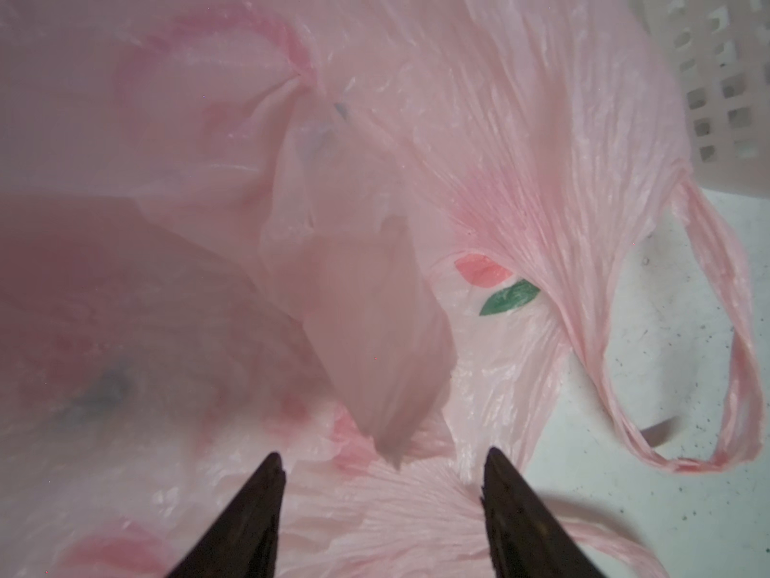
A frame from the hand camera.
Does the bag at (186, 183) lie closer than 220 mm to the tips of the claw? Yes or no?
yes
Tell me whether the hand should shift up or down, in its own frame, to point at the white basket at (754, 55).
up
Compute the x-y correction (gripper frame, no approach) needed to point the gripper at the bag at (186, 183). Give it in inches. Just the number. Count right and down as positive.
-2.7, -2.6
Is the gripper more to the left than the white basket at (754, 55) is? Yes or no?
yes
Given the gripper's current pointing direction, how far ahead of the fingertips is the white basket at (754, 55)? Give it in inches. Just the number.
2.3
